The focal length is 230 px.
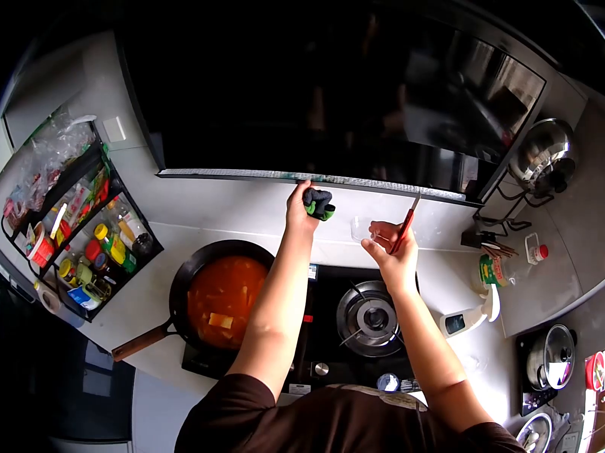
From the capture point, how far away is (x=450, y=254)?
74.9 centimetres

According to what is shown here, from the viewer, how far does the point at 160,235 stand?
912mm

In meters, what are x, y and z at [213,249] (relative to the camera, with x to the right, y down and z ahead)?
(-0.268, 0.068, 0.659)

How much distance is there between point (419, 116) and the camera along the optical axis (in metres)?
1.328

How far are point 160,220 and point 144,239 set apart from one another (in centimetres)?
14.0

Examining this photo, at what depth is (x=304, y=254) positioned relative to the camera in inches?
17.45

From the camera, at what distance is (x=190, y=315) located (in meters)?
0.552

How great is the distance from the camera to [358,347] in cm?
59.7

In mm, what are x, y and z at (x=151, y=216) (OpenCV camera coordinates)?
(-679, -47, 878)

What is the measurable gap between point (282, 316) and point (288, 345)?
0.050m

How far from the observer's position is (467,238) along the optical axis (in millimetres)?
710

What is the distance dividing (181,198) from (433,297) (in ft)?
3.343

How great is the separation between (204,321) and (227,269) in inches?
6.66

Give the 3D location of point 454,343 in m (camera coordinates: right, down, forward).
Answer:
(0.489, 0.393, 0.574)

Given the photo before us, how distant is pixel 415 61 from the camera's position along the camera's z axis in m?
1.516

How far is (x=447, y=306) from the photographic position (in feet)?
2.161

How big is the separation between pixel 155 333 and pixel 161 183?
1.941 ft

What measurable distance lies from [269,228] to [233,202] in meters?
0.169
